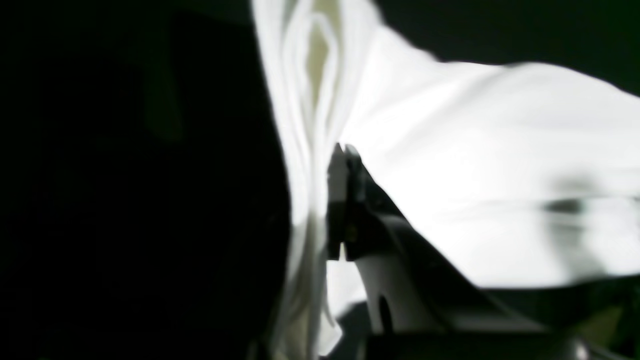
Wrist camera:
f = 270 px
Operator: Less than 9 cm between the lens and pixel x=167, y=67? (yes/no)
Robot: No
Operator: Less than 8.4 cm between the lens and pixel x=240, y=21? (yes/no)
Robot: No
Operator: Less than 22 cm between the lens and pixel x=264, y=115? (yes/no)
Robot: Yes
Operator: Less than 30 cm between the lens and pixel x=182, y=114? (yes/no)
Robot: Yes
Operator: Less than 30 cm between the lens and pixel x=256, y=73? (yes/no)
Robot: Yes
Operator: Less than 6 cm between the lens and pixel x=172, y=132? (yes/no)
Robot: No
